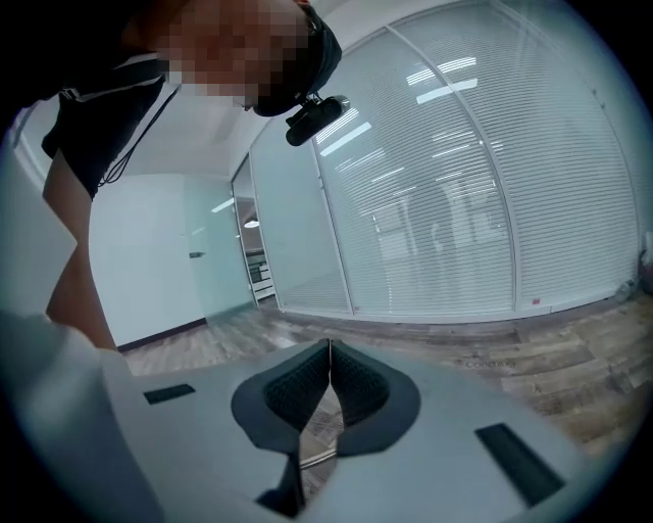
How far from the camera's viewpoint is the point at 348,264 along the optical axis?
105.9 cm

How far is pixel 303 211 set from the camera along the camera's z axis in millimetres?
1230

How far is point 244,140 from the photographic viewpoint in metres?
1.756

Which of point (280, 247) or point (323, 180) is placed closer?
point (323, 180)

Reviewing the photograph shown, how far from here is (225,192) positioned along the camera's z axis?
216.7cm

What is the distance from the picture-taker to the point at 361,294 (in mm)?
1036

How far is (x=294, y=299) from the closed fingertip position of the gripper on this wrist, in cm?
149.7

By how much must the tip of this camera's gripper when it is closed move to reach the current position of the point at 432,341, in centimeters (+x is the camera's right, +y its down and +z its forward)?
(52.2, 33.8, 51.3)

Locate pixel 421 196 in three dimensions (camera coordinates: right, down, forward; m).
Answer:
(0.500, -0.343, 0.702)

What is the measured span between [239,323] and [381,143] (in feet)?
6.723

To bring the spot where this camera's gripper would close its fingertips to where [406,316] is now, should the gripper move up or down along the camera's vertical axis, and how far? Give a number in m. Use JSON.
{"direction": "down", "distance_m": 0.276}

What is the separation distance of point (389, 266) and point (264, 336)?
1.059 metres

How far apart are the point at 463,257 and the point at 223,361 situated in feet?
4.985

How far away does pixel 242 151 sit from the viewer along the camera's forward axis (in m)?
1.824

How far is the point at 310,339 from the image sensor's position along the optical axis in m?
0.946

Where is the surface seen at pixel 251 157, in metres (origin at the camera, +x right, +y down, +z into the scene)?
(-0.986, -1.362, 1.677)

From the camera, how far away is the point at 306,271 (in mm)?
1335

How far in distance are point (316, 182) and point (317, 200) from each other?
144 mm

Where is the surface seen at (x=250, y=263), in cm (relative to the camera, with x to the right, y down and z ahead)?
(-124.5, 2.0, 236.4)

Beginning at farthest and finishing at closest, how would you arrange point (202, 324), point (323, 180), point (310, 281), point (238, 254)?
point (238, 254) → point (202, 324) → point (310, 281) → point (323, 180)

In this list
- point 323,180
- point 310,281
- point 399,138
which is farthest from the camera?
point 310,281

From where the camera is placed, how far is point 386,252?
88.6cm

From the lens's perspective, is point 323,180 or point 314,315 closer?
point 323,180

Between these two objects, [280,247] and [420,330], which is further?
[280,247]

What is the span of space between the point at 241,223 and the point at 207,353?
1.983 metres

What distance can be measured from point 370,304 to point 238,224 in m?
2.329

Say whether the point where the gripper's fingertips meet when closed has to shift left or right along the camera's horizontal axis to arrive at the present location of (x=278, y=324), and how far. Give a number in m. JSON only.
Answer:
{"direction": "left", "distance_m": 0.440}
